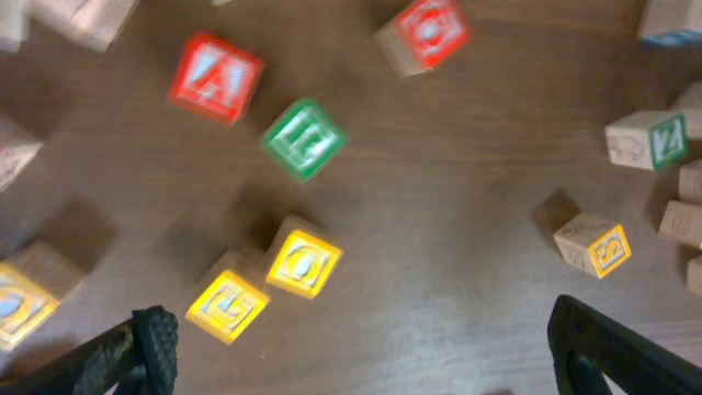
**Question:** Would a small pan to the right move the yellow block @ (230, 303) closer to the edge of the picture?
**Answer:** yes

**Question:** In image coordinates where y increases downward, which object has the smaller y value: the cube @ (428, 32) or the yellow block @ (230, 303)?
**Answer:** the cube

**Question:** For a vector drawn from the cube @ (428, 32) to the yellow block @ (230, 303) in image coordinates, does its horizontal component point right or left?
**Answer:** left

